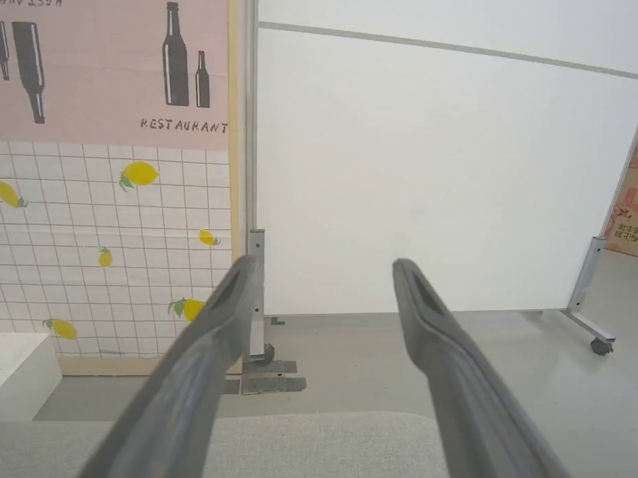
Q1. nearer the camera? the spot at (x=177, y=80) or the spot at (x=283, y=348)
A1. The spot at (x=177, y=80)

Q2. Tell me the distance from the camera to the spot at (x=392, y=196). Report lengths in cm. Roughly is fine.
A2. 101 centimetres

Q3. I need to know if the pink poster near (x=53, y=64) is closer than 30 centimetres to the camera. True or false?
A3. False

Q4. Which of these two is further from the camera: the spot at (x=108, y=200), the spot at (x=466, y=253)?
A4. The spot at (x=466, y=253)

Q5. How far into the scene is the spot at (x=348, y=137), counting from the camera (cm)? Roughly is fine.
A5. 94 centimetres

Q6. Let me know the depth of the spot at (x=434, y=209). Report lengths in cm. Roughly is fine.
A6. 104 centimetres

Q7. Estimate the true distance between the spot at (x=348, y=137) and the pink poster near (x=53, y=64). Report lengths in cm. Roughly is fine.
A7. 68 centimetres

